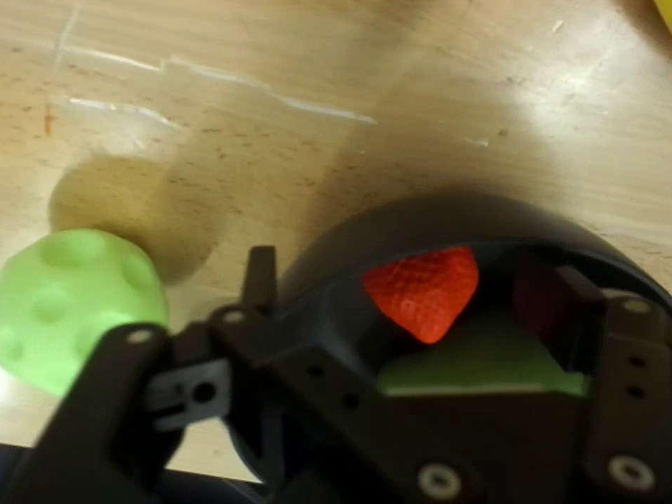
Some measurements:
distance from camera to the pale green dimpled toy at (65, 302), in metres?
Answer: 0.173 metres
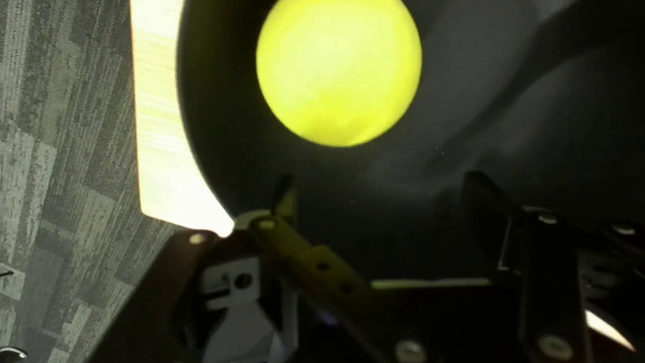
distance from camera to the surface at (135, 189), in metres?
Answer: 1.404 metres
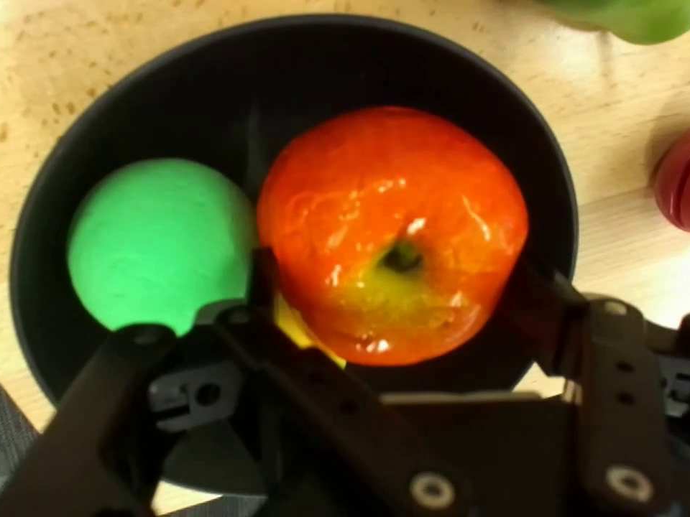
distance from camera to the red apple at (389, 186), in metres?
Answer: 0.137 metres
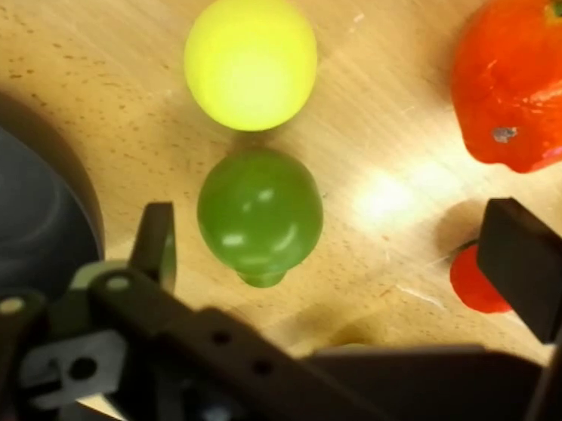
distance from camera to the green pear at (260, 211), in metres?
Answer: 0.252 metres
